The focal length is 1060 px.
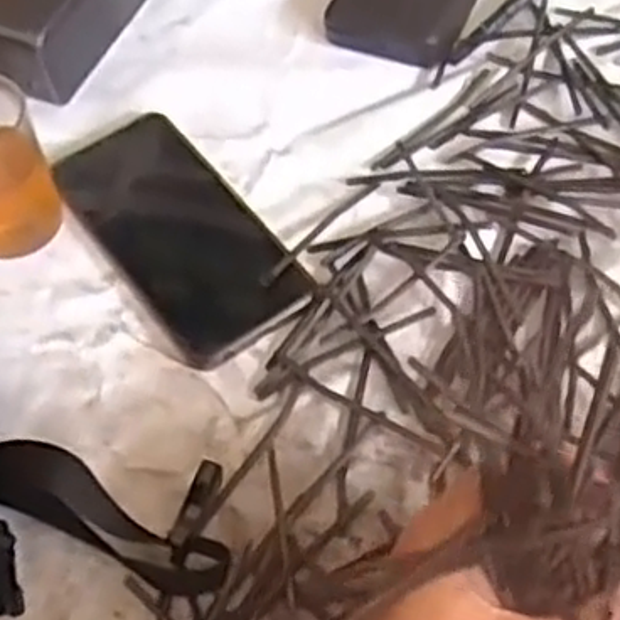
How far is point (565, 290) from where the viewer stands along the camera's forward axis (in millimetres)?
523

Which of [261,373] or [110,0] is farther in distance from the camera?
[110,0]

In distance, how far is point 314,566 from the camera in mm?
453

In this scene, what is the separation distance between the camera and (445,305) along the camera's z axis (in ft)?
1.728

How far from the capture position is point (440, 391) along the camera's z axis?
19.76 inches

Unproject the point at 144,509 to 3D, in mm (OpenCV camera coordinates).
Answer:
(-74, 90, 476)

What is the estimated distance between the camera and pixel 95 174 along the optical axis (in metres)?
1.207

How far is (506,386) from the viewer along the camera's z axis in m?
0.500

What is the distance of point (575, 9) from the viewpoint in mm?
632

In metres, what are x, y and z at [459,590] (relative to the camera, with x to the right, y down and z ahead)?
(0.050, 0.095, 0.351)

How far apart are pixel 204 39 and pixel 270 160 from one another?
4.47 inches

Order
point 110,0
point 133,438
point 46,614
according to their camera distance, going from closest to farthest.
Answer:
point 46,614 < point 133,438 < point 110,0

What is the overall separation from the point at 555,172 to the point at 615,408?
0.150m

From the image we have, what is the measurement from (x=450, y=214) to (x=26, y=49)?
25.9 centimetres

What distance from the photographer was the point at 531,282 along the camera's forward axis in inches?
20.79

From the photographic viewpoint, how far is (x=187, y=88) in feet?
2.079

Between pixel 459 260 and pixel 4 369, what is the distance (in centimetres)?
23.4

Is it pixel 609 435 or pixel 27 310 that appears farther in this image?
pixel 27 310

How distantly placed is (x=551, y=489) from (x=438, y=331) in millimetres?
198

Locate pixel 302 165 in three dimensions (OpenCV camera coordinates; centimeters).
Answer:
(-0.4, -8.1, 59.6)

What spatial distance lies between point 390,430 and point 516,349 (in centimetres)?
7.5

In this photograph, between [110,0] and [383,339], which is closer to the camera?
[383,339]

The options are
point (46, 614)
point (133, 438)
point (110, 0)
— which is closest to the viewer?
point (46, 614)
